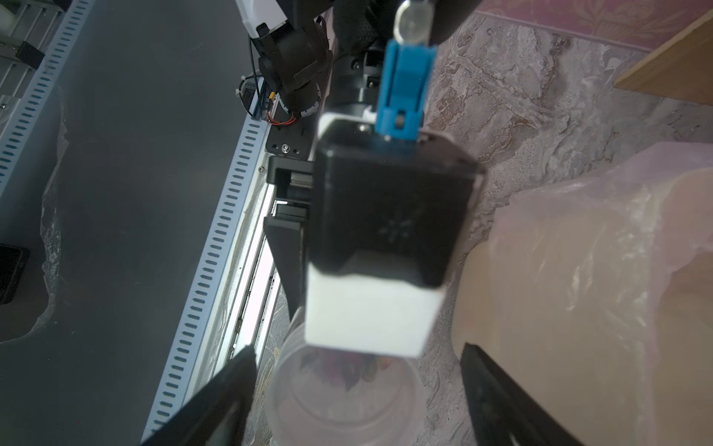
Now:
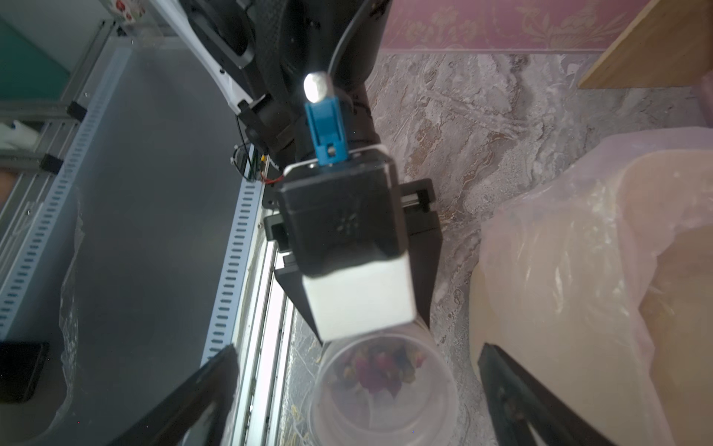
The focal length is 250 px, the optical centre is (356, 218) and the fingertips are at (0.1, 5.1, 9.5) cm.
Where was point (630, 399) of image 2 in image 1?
[626, 401]
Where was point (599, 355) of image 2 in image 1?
[603, 356]
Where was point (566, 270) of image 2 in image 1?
[587, 271]
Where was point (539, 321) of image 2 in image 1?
[543, 313]
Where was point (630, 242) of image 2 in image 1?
[661, 255]
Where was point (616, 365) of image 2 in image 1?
[618, 368]
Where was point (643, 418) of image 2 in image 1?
[635, 421]
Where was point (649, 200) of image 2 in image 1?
[685, 217]
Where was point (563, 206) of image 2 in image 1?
[597, 207]
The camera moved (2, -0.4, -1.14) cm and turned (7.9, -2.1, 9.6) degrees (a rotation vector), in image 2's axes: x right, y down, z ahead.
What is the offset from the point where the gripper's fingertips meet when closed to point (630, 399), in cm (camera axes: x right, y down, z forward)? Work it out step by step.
Same point in image 1: (626, 401)
Lens distortion: small
Corrected for the turn = (626, 401) rotated by (-7.9, 2.1, -9.6) degrees = (714, 412)
Parallax in x = 714 - 630 = 84 px
Pixels from centre = 714 - 356 = 358 px
Depth = (focal length * move right - pixels from centre * move ahead) / parallax = (250 * 2 - 358 * (-1.14)) / 84 = (500 - (-408.12)) / 84 = 908.12 / 84 = 10.8 cm
Right of the camera ~ 11.9 cm
Down from the camera ~ 7.3 cm
Offset = (right, down, depth) - fingertips = (11.9, 7.3, 10.8) - (0.1, 5.1, 9.5) = (11.8, 2.2, 1.3) cm
If I closed now, would that point be between the fingertips? no
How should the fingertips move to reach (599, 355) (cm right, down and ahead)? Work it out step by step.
Same point in image 1: (603, 356)
Lens distortion: small
Corrected for the turn = (603, 356) rotated by (-7.9, 2.1, -9.6) degrees = (669, 360)
Parallax in x = 669 - 599 = 70 px
Pixels from centre = 669 - 356 = 313 px
Depth = (focal length * move right - pixels from centre * move ahead) / parallax = (250 * 2 - 313 * (-1.14)) / 70 = (500 - (-356.82)) / 70 = 856.82 / 70 = 12.2 cm
Right of the camera ~ 11.8 cm
Down from the camera ~ 6.2 cm
Offset = (right, down, depth) - fingertips = (11.8, 6.2, 12.2) - (0.1, 5.1, 9.5) = (11.7, 1.1, 2.7) cm
If I closed now, would that point be between the fingertips? no
